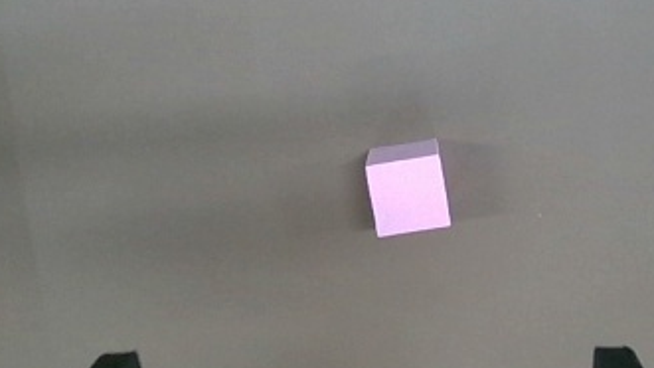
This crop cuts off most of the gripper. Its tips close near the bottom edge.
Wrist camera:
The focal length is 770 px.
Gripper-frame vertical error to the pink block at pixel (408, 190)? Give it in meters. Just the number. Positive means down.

0.077

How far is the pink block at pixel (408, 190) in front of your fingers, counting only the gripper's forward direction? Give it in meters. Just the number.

0.441

